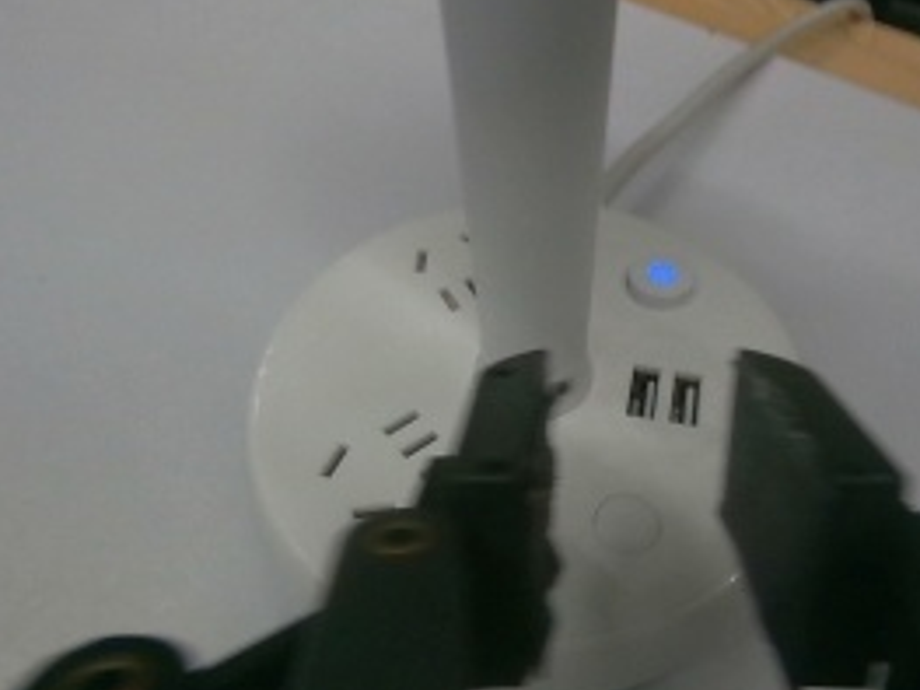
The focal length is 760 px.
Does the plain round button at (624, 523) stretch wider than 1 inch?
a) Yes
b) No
b)
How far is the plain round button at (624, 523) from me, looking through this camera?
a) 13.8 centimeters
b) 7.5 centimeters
a)
